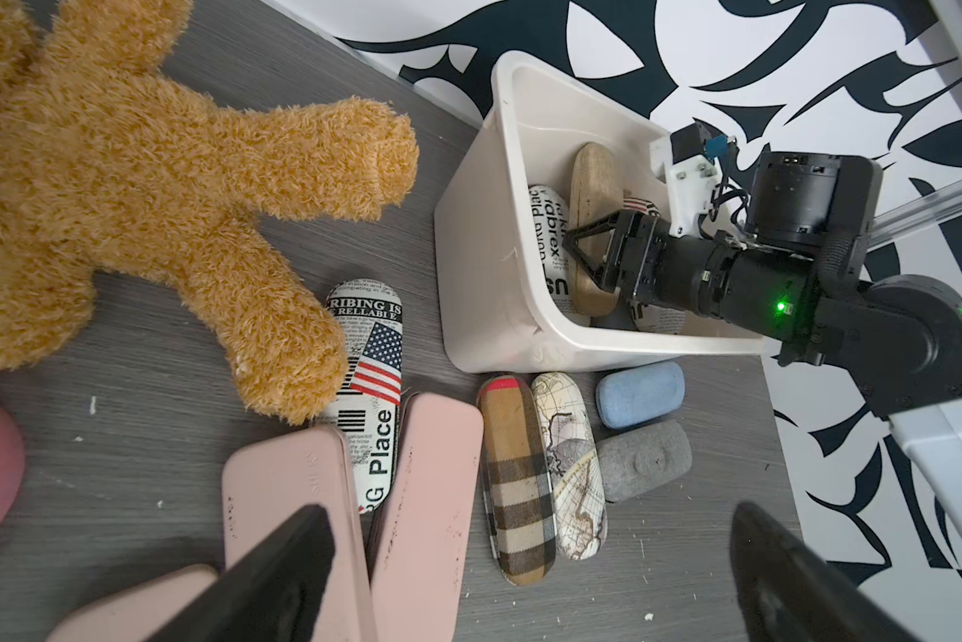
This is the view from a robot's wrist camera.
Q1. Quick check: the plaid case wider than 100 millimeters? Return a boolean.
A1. false

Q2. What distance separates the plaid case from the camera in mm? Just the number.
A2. 341

